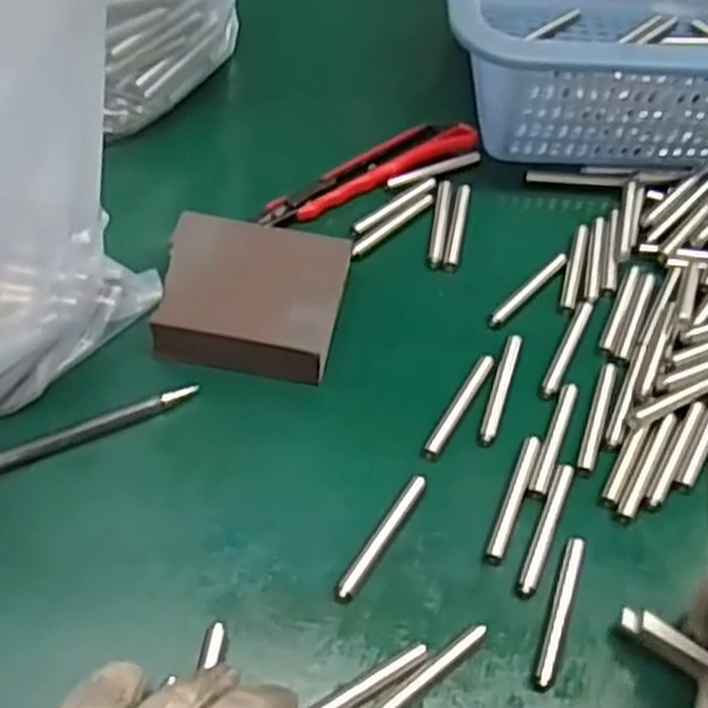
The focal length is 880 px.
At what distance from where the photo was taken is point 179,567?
0.333 metres

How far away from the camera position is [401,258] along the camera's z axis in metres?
0.440

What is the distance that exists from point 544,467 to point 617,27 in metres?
0.358

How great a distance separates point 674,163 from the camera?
1.578ft

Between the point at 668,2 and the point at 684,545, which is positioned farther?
the point at 668,2

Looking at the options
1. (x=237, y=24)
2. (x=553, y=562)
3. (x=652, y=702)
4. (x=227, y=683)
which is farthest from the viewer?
(x=237, y=24)

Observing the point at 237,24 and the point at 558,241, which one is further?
the point at 237,24

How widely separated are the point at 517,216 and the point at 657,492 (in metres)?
0.168

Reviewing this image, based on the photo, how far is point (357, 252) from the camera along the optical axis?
0.440 metres

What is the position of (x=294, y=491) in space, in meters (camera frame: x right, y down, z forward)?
(-0.024, 0.056, 0.358)

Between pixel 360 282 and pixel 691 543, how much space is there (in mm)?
190

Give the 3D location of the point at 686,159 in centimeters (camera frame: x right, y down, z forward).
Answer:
(18.3, -10.7, 48.1)

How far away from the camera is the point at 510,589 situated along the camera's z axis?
1.101 feet

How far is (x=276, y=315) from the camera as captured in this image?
1.260 feet

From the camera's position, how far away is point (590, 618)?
0.332 m

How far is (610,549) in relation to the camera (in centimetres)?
34.8

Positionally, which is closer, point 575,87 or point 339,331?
point 339,331

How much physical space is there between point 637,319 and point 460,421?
0.108 m

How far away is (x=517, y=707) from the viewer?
0.308 metres

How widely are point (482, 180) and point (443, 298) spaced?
3.49 inches

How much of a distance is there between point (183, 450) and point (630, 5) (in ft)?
1.425

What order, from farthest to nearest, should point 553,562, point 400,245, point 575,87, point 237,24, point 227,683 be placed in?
point 237,24 > point 575,87 > point 400,245 > point 553,562 > point 227,683

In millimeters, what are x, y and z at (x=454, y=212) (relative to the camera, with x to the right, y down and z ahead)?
(52, -74, 457)
